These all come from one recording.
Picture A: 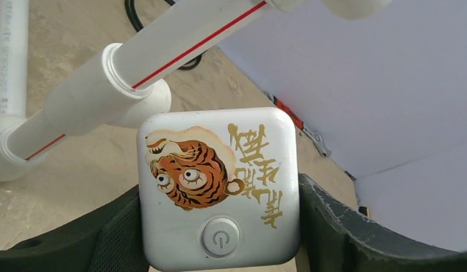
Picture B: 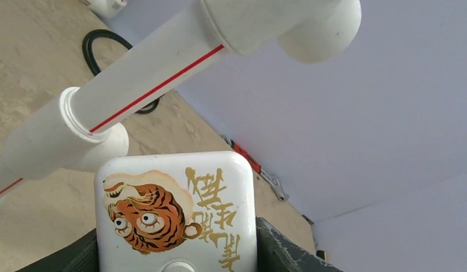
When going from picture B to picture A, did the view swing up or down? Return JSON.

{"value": "down"}

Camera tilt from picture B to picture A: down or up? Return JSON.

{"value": "down"}

